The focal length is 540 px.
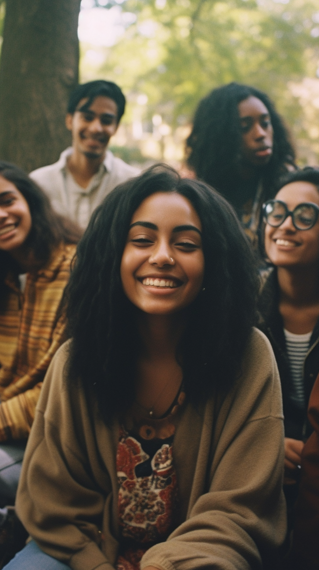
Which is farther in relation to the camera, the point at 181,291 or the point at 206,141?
the point at 206,141

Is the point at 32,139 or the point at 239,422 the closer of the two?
the point at 239,422

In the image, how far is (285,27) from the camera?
8.11 metres

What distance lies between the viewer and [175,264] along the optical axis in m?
1.80

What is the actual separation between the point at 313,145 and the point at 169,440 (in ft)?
54.2

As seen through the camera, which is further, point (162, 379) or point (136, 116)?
point (136, 116)

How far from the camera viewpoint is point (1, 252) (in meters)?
2.96

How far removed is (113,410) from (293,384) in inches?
41.4

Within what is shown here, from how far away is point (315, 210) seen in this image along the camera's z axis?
258 centimetres

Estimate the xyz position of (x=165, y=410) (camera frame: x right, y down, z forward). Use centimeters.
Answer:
(2, 45, 196)

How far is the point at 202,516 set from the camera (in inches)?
66.9

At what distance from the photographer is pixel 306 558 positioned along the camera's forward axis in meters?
1.94

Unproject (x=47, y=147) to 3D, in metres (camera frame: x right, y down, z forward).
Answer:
(-0.97, -1.19, 4.68)

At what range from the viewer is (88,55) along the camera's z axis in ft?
35.9

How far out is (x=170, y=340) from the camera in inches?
80.2

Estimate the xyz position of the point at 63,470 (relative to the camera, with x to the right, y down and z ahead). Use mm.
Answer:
(-332, 641, 1873)

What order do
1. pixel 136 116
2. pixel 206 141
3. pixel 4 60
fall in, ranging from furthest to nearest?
1. pixel 136 116
2. pixel 4 60
3. pixel 206 141

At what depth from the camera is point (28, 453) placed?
6.37 ft

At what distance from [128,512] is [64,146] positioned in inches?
140

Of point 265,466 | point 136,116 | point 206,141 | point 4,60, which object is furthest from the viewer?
point 136,116

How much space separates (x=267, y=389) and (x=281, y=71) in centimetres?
871

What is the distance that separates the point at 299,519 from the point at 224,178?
8.20 feet

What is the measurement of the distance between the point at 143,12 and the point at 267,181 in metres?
4.65
